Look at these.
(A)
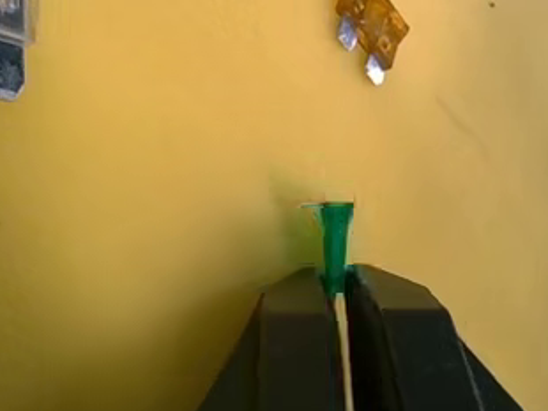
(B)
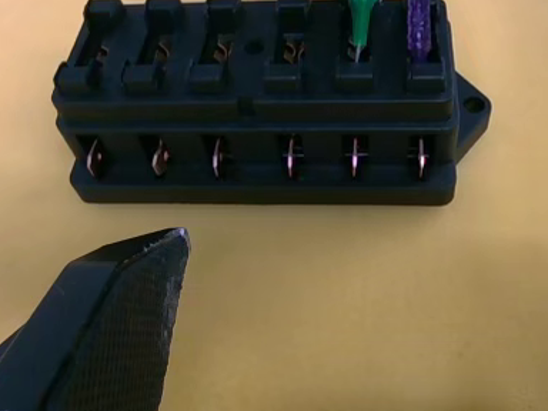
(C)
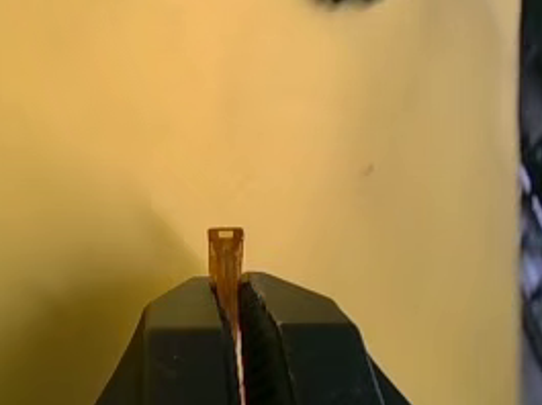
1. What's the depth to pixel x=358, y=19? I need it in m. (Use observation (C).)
0.219 metres
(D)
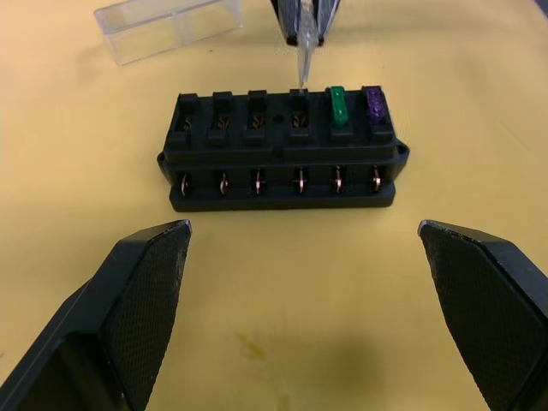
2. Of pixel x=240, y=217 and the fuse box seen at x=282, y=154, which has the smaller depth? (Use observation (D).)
the fuse box seen at x=282, y=154
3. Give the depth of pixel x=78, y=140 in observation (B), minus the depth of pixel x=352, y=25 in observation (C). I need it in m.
-0.078 metres
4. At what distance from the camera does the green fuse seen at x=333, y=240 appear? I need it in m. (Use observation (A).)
0.100 metres
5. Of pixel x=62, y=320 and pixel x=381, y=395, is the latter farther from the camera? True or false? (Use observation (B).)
true
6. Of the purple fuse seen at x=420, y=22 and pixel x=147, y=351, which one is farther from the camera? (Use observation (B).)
the purple fuse seen at x=420, y=22
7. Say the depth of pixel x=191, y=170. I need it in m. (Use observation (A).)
0.089 metres
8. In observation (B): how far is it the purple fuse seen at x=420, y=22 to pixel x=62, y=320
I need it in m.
0.094 metres
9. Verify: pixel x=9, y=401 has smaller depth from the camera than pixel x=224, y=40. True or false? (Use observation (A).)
true
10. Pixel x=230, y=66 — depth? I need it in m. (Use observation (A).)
0.100 metres
